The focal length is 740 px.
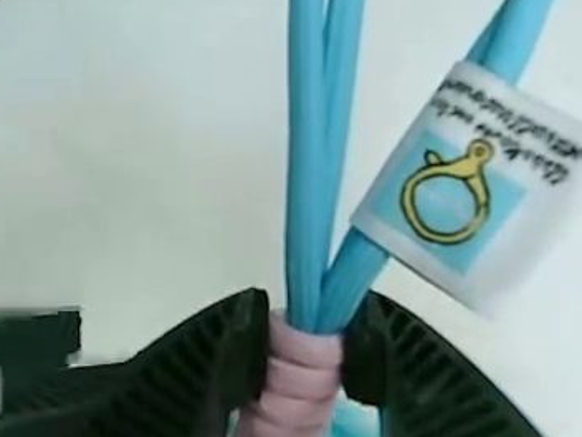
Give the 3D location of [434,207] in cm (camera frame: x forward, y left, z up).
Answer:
(11.7, -2.3, 0.2)

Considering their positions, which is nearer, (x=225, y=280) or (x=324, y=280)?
(x=324, y=280)

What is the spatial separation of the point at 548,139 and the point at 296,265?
4.8 centimetres

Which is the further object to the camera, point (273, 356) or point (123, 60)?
point (123, 60)

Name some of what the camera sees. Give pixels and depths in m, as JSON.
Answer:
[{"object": "white tag", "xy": [472, 186], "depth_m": 0.115}, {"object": "pink bead", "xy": [286, 412], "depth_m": 0.134}]

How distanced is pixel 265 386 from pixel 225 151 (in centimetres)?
34.3

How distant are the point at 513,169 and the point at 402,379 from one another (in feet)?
0.12

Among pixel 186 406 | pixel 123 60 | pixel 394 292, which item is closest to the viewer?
pixel 186 406

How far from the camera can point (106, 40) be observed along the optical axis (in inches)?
21.41

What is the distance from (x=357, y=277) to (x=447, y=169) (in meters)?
0.03

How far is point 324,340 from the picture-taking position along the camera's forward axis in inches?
5.21

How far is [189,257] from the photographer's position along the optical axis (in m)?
0.44

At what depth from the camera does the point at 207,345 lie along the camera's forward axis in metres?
0.12

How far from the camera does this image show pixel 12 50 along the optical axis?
1.839ft

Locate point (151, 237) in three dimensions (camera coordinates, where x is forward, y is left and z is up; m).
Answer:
(0.448, 0.083, -0.011)

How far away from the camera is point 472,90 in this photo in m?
0.11

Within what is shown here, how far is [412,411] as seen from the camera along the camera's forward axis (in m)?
0.10

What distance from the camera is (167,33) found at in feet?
1.75
